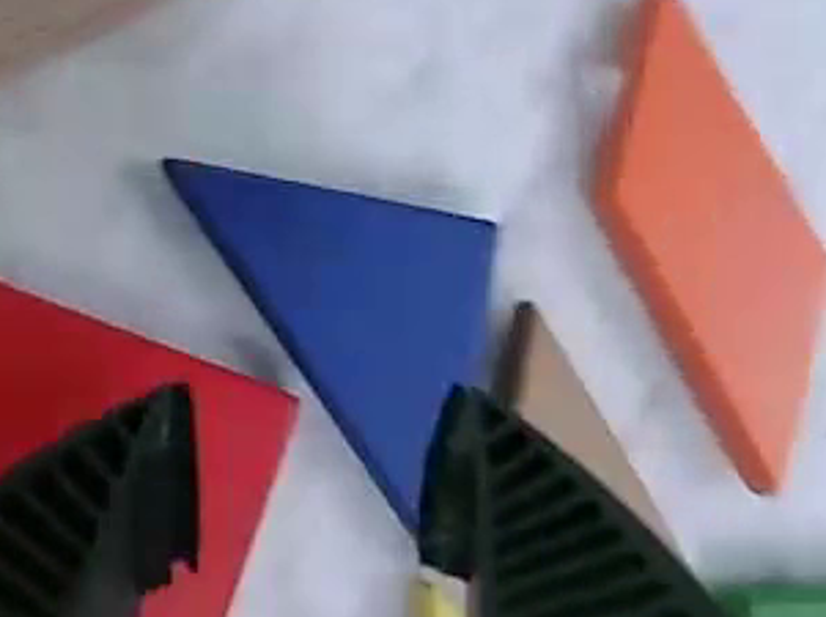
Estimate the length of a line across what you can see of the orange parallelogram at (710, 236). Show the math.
Real size ≈ 2.8 cm
Edges: (631, 281), (794, 190)
Size in the image = √((794 − 631)² + (281 − 190)²) = 187 px
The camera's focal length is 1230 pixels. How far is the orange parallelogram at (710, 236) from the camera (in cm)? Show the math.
Depth = focal length × real size / size in the image = 1230 × 2.8 / 187 = 18.4 cm
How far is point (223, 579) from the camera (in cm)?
16.3
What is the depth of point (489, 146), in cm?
18.4
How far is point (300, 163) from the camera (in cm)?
17.9
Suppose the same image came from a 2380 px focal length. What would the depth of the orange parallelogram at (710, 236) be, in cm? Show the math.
Depth = focal length × real size / size in the image = 2380 × 2.8 / 187 = 35.6 cm
